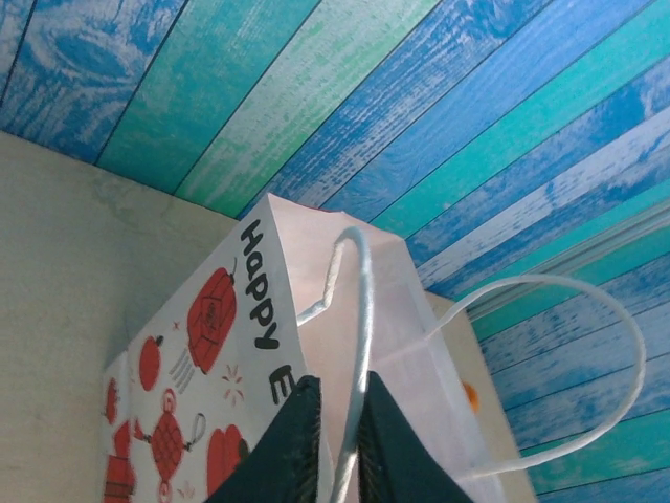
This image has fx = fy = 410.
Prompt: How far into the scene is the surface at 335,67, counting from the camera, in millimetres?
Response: 441

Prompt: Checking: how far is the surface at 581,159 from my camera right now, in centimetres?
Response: 63.6

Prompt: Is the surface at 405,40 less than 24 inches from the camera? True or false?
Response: True

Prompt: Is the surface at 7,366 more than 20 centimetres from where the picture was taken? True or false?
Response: True

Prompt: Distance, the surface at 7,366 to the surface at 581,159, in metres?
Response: 0.752

